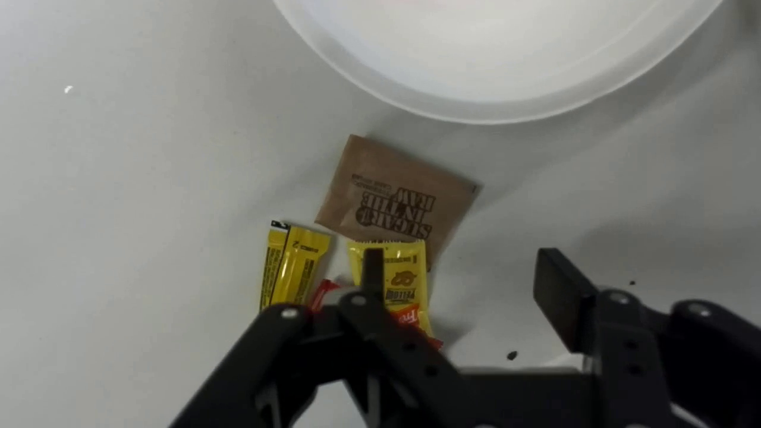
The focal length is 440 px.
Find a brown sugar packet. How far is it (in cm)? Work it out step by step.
Position in the image: (397, 200)
Edges: (333, 177), (454, 228)
Apparent span = √((454 − 333)² + (228 − 177)²) = 131 px
Real span ≈ 6.4 cm
Depth = focal length × real span ÷ apparent span = 440 × 6.4 ÷ 131 = 21.5 cm
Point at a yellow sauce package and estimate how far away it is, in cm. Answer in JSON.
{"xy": [305, 248], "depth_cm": 21.5}
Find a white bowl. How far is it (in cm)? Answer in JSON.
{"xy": [471, 61], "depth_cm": 16.1}
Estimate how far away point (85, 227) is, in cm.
21.7
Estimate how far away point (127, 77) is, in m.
0.19
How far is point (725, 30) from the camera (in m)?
0.18
